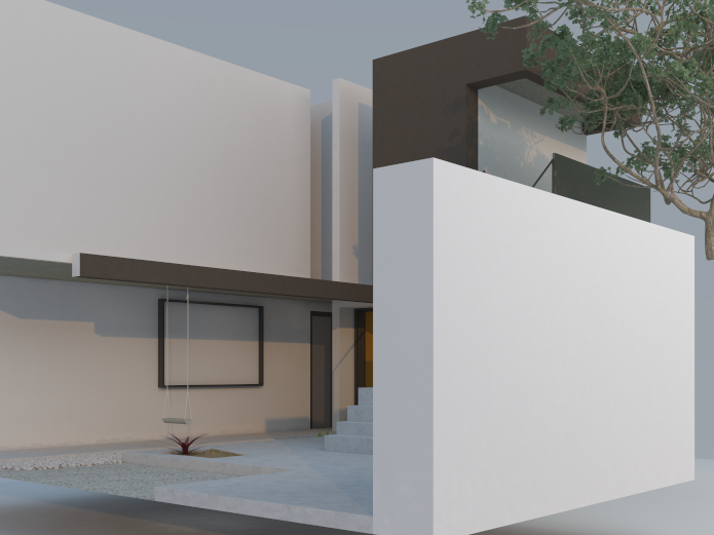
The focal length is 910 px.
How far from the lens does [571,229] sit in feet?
22.7

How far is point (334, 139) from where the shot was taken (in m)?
15.3

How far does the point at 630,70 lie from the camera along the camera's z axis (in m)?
10.2

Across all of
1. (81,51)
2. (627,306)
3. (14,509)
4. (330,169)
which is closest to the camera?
(627,306)

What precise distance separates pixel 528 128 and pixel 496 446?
9281 millimetres

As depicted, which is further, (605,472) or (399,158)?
(399,158)

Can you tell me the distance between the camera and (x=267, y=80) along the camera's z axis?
15.2 m

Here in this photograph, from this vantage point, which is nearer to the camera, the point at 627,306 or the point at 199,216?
the point at 627,306

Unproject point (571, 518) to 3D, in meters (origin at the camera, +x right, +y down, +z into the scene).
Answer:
(2.46, 2.87, 10.10)

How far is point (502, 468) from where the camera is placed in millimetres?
6000

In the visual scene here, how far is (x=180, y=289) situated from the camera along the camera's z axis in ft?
43.7

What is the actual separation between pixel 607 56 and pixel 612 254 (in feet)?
11.8

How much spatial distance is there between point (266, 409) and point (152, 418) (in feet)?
7.24

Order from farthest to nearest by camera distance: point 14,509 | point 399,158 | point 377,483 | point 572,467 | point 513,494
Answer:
1. point 399,158
2. point 14,509
3. point 572,467
4. point 513,494
5. point 377,483

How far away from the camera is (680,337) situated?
8389 mm

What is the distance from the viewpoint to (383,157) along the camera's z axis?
14.1m

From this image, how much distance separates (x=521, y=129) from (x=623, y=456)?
7.84 meters

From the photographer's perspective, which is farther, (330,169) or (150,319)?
(330,169)

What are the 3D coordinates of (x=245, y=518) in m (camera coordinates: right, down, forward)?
(-1.29, 2.87, 10.22)

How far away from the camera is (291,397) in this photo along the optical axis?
15.0 metres

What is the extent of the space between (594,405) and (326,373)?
29.9 feet

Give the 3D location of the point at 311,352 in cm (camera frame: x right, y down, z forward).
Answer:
(-78, 146, 1555)

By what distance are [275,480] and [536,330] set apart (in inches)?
107
